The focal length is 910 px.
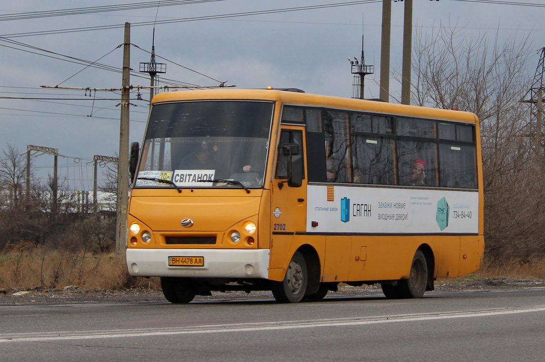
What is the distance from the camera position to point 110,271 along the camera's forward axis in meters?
20.7

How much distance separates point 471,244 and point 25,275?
32.2ft

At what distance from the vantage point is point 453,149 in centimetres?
1739

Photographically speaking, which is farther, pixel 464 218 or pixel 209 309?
pixel 464 218

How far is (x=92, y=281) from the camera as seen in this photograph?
65.4 ft

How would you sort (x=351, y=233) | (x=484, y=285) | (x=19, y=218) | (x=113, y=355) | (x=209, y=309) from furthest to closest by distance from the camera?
(x=19, y=218) > (x=484, y=285) > (x=351, y=233) > (x=209, y=309) > (x=113, y=355)

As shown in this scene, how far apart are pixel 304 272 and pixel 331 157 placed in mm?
1909

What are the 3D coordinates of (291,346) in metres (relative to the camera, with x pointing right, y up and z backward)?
(0.16, -1.45, -7.94)

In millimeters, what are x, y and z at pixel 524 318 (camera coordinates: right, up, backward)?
(2970, -1618, -10727)

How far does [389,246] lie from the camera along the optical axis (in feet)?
51.7

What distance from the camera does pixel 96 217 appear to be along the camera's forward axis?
199ft

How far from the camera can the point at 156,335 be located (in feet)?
27.9

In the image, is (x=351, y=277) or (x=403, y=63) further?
(x=403, y=63)

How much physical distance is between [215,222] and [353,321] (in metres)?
3.37

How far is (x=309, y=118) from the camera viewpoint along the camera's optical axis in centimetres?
1416

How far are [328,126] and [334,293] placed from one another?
717 cm

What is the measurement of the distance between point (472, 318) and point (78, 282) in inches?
449

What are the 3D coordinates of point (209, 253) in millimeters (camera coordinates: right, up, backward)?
(-890, -1029, -12844)

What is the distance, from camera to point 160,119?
14.0 m

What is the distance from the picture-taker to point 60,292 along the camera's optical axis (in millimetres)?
18406

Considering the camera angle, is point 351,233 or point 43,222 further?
point 43,222

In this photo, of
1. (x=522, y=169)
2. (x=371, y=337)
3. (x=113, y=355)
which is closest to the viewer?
(x=113, y=355)

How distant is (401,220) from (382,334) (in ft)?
23.4
